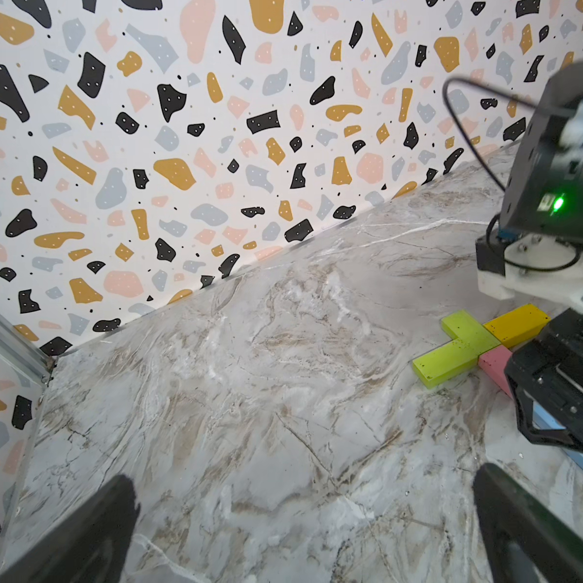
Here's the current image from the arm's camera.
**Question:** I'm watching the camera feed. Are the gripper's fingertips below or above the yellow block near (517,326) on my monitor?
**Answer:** The gripper's fingertips appear below the yellow block near (517,326) in the camera image.

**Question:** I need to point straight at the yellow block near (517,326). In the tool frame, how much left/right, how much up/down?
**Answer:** The sideways and vertical offset from the gripper's axis to the yellow block near (517,326) is 9.5 in right and 3.6 in down.

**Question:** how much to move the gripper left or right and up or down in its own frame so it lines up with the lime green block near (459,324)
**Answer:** Move the gripper 7.4 in right and 3.9 in down.

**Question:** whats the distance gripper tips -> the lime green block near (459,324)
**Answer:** Distance is 13.2 in.

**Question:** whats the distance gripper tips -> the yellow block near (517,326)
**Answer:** Distance is 13.9 in.

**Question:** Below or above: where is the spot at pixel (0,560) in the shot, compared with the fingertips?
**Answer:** The spot at pixel (0,560) appears below the fingertips in the shot.

